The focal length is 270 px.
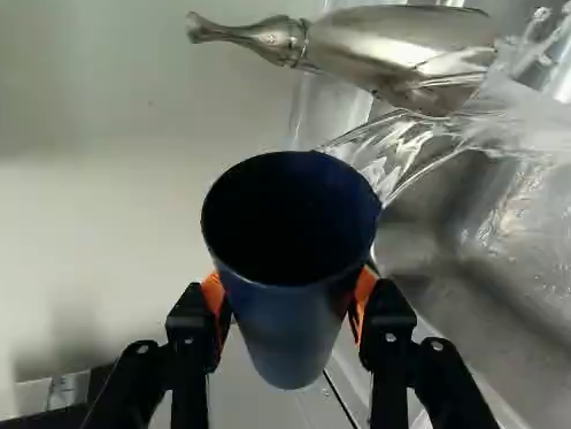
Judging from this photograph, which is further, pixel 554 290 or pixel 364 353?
pixel 554 290

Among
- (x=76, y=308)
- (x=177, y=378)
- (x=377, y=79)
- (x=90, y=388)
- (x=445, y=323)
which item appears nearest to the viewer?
(x=177, y=378)

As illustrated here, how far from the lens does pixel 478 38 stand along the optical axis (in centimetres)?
11.9

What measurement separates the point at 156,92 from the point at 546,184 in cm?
55.4

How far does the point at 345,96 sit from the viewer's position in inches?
17.15

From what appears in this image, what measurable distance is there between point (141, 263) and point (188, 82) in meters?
0.303

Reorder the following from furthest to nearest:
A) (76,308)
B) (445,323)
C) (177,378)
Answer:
(76,308) > (445,323) > (177,378)

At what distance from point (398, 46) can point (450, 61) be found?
1.02 inches

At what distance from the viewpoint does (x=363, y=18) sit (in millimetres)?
146

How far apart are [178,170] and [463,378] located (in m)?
0.412

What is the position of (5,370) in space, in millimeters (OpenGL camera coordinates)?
(-488, -272, -460)

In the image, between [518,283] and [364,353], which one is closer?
[364,353]

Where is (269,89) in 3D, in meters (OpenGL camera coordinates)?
(-0.024, 0.188, -0.416)

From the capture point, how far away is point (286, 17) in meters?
0.278

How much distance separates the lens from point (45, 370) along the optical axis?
1.615 ft

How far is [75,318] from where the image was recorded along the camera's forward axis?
46.6 cm

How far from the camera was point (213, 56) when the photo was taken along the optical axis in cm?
36.7

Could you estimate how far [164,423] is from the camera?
1.198ft

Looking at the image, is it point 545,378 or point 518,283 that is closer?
point 545,378

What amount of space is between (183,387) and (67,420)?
42.0 centimetres

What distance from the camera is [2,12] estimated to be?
10.70 inches

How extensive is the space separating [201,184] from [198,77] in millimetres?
155

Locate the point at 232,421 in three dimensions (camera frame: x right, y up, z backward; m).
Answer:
(-0.076, -0.296, -0.385)
